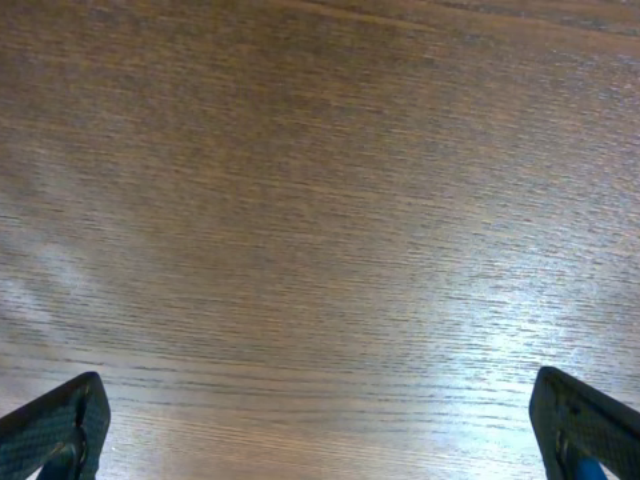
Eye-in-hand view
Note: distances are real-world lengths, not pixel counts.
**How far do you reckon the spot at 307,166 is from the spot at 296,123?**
1.5 cm

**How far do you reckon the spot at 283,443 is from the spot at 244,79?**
16.6 cm

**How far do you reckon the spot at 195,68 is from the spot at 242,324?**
9.8 cm

